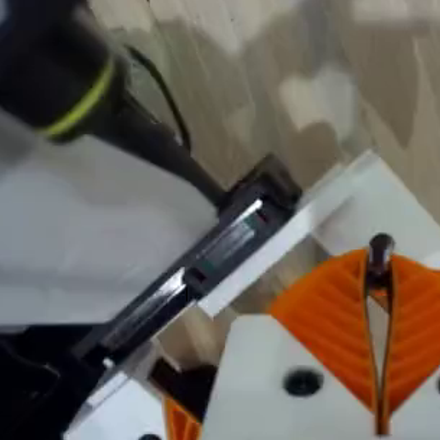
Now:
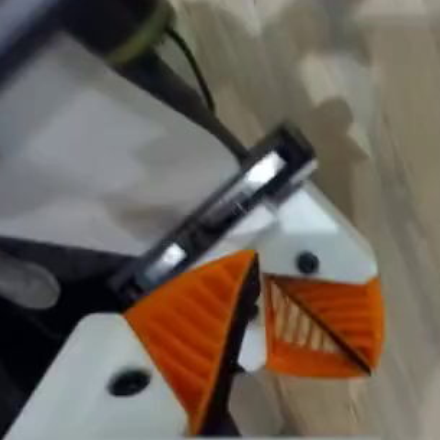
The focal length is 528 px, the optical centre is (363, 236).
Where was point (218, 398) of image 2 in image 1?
on the gripper
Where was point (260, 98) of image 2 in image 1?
[238, 122]
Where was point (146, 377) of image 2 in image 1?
on the gripper
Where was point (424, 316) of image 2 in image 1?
hidden
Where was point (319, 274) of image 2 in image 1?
hidden
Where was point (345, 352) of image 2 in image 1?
hidden
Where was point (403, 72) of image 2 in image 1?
[391, 95]
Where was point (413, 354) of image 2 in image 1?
hidden
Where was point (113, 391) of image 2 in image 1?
on the gripper
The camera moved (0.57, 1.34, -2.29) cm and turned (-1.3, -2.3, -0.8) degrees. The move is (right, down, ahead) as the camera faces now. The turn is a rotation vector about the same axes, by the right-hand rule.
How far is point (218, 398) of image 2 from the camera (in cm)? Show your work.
Same point in image 1: it moves with the camera, so can't triangulate
Estimated depth ~ 12.0 cm
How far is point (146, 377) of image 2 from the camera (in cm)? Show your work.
Same point in image 1: it moves with the camera, so can't triangulate
Estimated depth ~ 12.0 cm
